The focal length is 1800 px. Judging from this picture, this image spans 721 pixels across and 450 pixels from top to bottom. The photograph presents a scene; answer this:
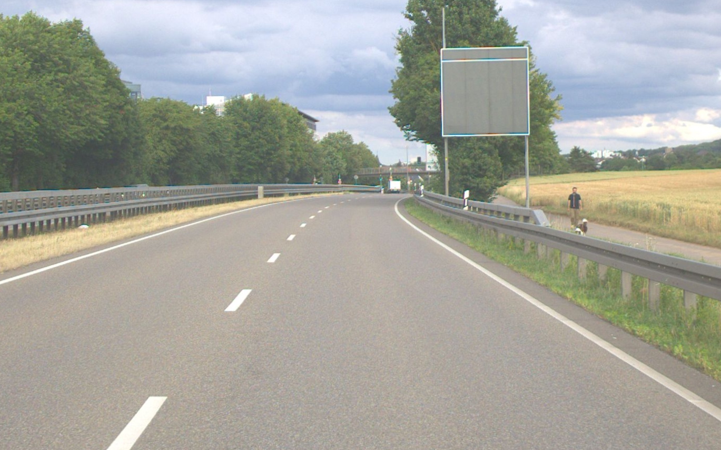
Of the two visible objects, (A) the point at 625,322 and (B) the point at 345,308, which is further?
(B) the point at 345,308

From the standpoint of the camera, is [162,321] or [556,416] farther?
[162,321]

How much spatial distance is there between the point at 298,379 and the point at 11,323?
214 inches

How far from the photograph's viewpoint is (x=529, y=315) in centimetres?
1940

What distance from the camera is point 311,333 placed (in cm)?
1721

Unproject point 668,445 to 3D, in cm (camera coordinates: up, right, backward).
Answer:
(-122, 172, -1011)

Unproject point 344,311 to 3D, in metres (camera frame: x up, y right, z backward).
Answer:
(-0.95, -0.18, -19.92)

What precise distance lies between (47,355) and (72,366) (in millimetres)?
915

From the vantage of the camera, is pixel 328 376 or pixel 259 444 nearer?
pixel 259 444

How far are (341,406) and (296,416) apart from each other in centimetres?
56

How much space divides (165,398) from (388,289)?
11847mm

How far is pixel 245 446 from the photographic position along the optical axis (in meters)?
9.94

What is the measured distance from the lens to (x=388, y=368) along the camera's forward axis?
1413cm

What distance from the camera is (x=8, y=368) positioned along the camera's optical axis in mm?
13962

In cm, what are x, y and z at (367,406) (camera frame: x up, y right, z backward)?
(-119, 4, -1188)

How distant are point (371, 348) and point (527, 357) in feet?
4.81

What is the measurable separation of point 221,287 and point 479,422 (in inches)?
525

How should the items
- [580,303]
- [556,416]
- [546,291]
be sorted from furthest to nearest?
[546,291]
[580,303]
[556,416]

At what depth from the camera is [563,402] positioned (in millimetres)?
12014

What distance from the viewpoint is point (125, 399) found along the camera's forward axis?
12059 millimetres

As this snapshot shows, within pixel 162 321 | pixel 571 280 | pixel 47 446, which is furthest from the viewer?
pixel 571 280

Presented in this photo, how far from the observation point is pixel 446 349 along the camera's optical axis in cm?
1577

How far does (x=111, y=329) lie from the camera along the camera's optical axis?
17.5 m
